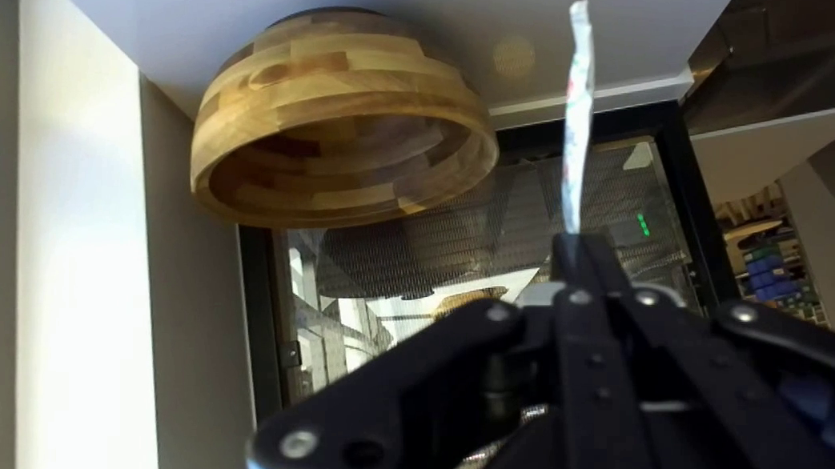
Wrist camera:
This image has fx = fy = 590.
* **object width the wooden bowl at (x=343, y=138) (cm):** 24.7
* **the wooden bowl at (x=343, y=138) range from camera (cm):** 67.1
